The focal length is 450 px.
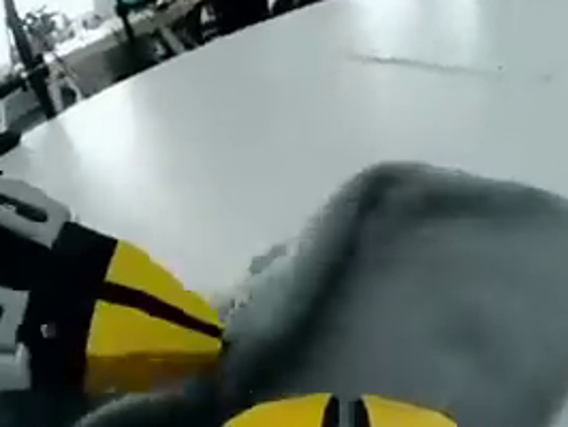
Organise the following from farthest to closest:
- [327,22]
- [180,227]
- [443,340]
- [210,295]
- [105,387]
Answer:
1. [327,22]
2. [180,227]
3. [210,295]
4. [443,340]
5. [105,387]

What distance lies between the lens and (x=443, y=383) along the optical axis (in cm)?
16.6

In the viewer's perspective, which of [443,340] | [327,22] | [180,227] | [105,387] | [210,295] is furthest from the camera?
[327,22]

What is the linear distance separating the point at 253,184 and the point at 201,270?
0.102 meters

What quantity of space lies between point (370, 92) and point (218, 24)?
1.949 m

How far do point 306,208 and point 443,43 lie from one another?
16.41 inches

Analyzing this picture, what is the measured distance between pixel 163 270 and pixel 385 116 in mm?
312

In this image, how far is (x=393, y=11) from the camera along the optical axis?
0.832 meters

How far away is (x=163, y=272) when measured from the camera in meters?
0.160

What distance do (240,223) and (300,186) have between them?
56 mm

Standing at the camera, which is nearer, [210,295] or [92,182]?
[210,295]

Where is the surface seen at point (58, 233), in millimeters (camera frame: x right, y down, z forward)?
(-83, 9, 152)

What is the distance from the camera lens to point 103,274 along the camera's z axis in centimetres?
14.9

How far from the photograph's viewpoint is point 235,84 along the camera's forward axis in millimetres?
623

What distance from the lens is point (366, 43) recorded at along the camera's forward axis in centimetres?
65.7

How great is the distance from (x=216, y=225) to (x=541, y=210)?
217 millimetres

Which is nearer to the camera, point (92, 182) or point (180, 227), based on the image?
point (180, 227)

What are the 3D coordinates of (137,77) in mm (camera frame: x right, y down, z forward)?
(-303, -269, 855)

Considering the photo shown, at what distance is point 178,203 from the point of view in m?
0.369

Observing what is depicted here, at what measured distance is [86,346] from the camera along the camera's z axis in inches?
4.91

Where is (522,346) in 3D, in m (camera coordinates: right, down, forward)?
(0.100, 0.059, 0.168)

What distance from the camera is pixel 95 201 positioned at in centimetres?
41.3
